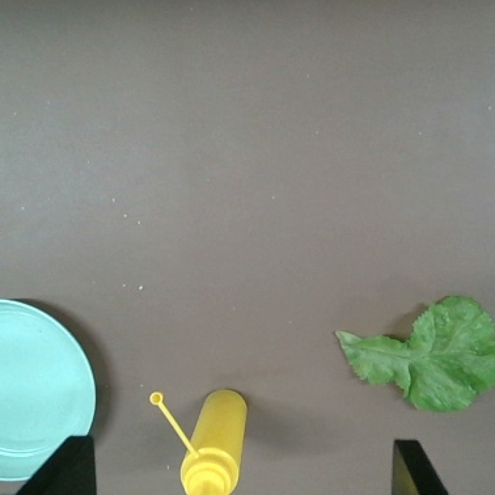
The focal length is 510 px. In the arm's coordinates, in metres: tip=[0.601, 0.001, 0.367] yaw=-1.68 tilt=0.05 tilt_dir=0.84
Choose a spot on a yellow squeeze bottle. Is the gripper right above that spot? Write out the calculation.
Yellow squeeze bottle: at (210, 468)
Spot straight below the gripper: (283, 293)
Error right in the image ≈ -0.055 m
Error up in the image ≈ -0.118 m
Image right, in the arm's axes = (cos(yaw), sin(yaw)) = (cos(-1.68), sin(-1.68)) = (-0.109, -0.994)
Image up, in the arm's axes = (-sin(yaw), cos(yaw)) = (0.994, -0.109)
Move = error right × image right + error up × image up = -0.055 × (-0.109, -0.994) + (-0.118) × (0.994, -0.109) = (-0.111, 0.068) m
New position = tip + move = (0.601, 0.001) + (-0.111, 0.068) = (0.490, 0.069) m
Distance to move = √((-0.111)² + 0.068²) = 0.130 m
Lined up (within 0.02 m)? 0.130 ≥ 0.02, so no
